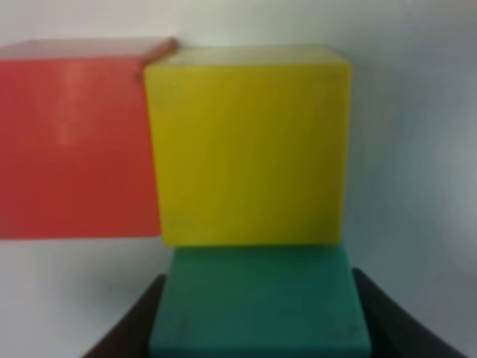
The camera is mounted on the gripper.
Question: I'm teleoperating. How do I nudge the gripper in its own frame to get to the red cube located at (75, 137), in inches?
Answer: left 1.5, up 1.7, back 0.2

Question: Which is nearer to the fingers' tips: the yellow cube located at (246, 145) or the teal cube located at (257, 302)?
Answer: teal cube

